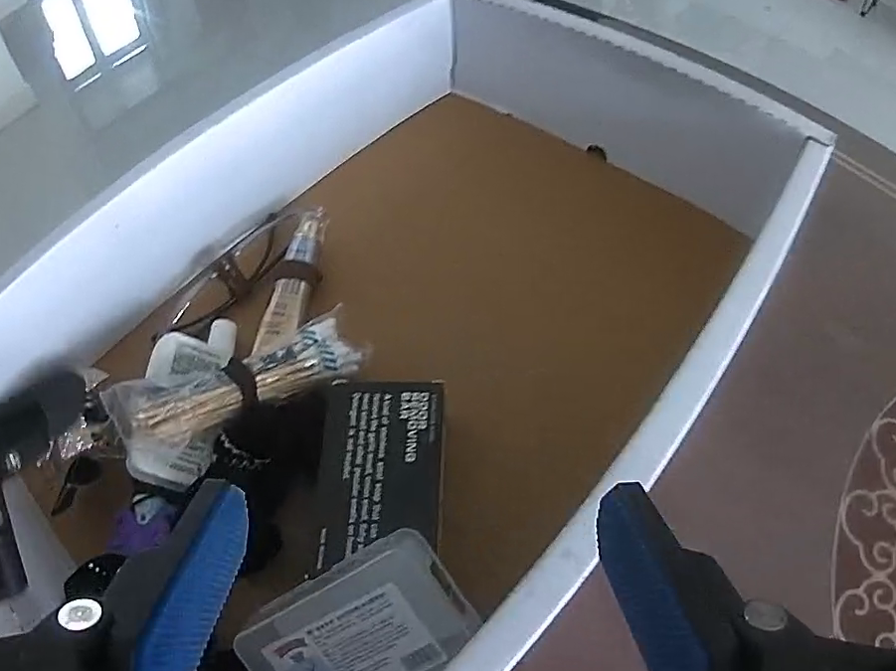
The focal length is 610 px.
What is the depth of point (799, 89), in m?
1.421
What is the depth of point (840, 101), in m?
1.387
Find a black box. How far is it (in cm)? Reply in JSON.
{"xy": [382, 458], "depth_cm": 30.5}
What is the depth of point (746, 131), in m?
0.347
